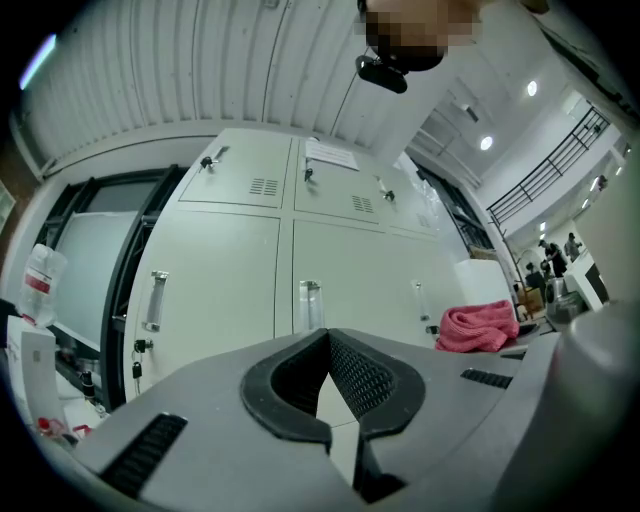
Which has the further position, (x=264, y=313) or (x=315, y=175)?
(x=315, y=175)

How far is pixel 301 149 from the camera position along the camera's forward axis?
50.3cm

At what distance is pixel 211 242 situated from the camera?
0.260 m

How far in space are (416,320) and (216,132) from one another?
6.807ft

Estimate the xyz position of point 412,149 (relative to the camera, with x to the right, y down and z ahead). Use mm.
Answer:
(2074, -2471, 2804)

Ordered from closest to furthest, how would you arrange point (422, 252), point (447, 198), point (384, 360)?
point (384, 360)
point (422, 252)
point (447, 198)

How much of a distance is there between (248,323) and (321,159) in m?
0.553

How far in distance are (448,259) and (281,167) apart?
676 millimetres

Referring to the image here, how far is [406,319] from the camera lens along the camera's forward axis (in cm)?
31.4

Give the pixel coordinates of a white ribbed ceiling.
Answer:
(201,71)

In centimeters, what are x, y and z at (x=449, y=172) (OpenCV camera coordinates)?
(358.3, -235.8, 324.2)

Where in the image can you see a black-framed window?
(90, 260)

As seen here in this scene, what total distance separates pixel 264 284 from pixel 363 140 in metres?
1.878

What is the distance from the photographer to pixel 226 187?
32.8 centimetres

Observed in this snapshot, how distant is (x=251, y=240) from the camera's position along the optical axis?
0.951 ft

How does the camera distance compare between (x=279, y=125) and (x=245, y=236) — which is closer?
(x=245, y=236)

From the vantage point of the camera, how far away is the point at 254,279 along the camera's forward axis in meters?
0.258

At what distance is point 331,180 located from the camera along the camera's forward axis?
1.509 feet

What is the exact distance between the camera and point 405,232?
0.457m
